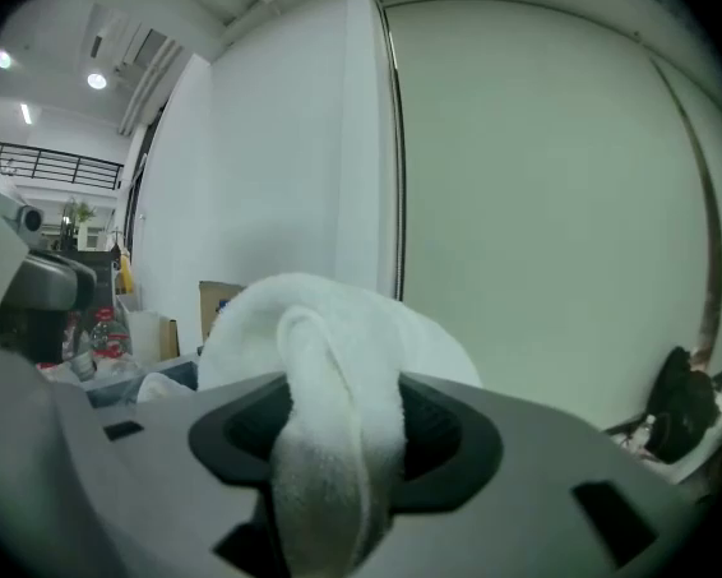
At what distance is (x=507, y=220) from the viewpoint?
1.419 feet

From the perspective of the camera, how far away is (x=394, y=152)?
479 mm

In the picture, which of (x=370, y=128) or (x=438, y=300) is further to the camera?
(x=438, y=300)

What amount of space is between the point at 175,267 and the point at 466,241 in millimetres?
1232

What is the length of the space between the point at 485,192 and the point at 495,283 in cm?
24.5

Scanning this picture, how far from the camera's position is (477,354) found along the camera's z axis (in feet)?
1.57

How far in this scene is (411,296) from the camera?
20.33 inches

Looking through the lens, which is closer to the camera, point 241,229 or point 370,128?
point 370,128

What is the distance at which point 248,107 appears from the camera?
500mm

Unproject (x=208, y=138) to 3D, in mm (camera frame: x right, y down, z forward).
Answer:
(-714, -717, 597)

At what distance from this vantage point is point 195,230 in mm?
626

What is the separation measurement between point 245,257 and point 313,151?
0.36m

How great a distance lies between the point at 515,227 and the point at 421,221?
0.848ft

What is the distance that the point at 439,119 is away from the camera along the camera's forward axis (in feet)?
1.47

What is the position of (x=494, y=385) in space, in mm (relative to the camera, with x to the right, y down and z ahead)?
(382, 277, 469)

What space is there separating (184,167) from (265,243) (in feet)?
2.96

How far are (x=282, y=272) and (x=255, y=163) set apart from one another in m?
0.38

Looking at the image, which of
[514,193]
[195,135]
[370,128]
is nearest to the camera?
[370,128]

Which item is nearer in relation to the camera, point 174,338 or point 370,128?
point 370,128

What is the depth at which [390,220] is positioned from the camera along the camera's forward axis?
1.516 ft

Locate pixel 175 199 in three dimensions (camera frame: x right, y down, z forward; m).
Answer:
(-1.015, -0.485, 0.719)

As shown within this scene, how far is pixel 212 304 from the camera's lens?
56.5cm

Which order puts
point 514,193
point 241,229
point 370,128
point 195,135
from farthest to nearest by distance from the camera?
point 195,135, point 241,229, point 514,193, point 370,128
